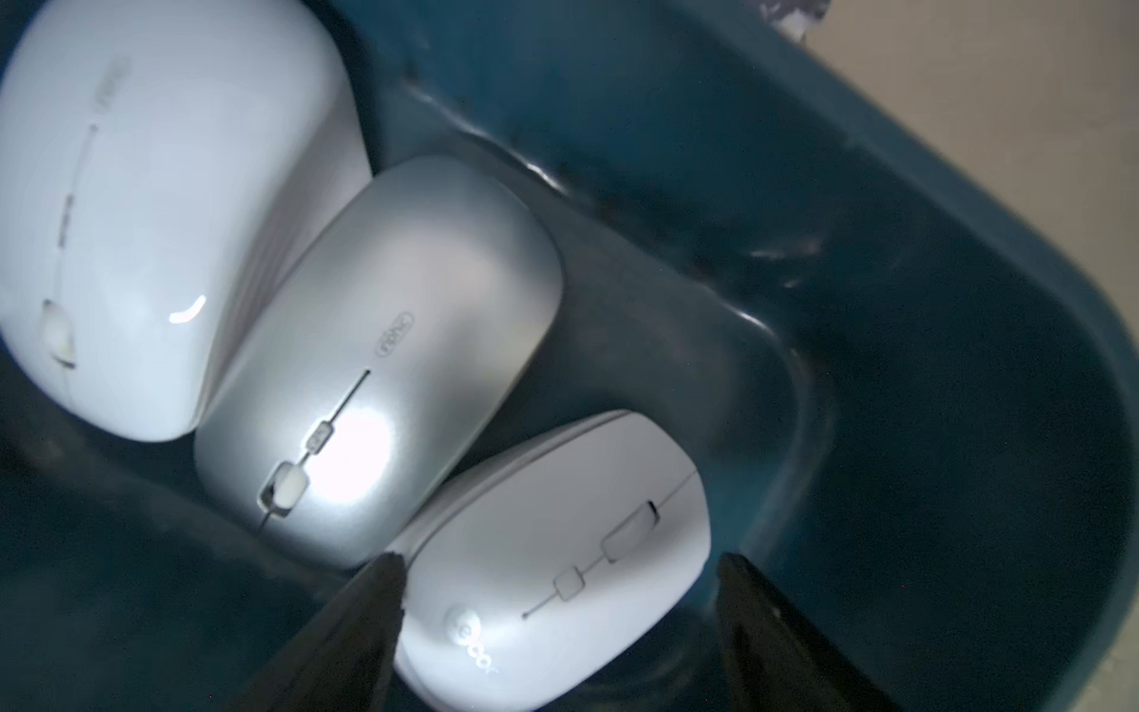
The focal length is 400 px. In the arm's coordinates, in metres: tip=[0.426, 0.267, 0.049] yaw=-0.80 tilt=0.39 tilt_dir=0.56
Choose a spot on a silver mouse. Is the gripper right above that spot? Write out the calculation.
Silver mouse: pixel (381, 359)
Where the gripper would land: (565, 576)
Gap right in the image ≈ -0.042 m
Gap up in the image ≈ 0.049 m
Image right, in the arm's axes = (cos(yaw), sin(yaw)) = (cos(-0.80), sin(-0.80)) = (0.697, -0.717)
Image up, in the arm's axes = (-sin(yaw), cos(yaw)) = (0.717, 0.697)
Move = gap right * image right + gap up * image up = -0.042 * (0.697, -0.717) + 0.049 * (0.717, 0.697) = (0.006, 0.064) m
Target = tip + move = (0.426, 0.267) + (0.006, 0.064) = (0.432, 0.331) m
Distance to move = sqrt(0.006^2 + 0.064^2) = 0.064 m
Lined up (within 0.02 m)? 0.064 >= 0.02, so no
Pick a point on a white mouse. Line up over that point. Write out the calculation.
White mouse: pixel (555, 550)
Where the gripper would land: (565, 576)
Gap right in the image ≈ -0.002 m
Gap up in the image ≈ 0.006 m
Image right, in the arm's axes = (cos(yaw), sin(yaw)) = (cos(-0.80), sin(-0.80)) = (0.697, -0.717)
Image up, in the arm's axes = (-sin(yaw), cos(yaw)) = (0.717, 0.697)
Move = gap right * image right + gap up * image up = -0.002 * (0.697, -0.717) + 0.006 * (0.717, 0.697) = (0.003, 0.006) m
Target = tip + move = (0.426, 0.267) + (0.003, 0.006) = (0.429, 0.273) m
Distance to move = sqrt(0.003^2 + 0.006^2) = 0.007 m
Already lined up (within 0.02 m)? 0.007 < 0.02, so yes
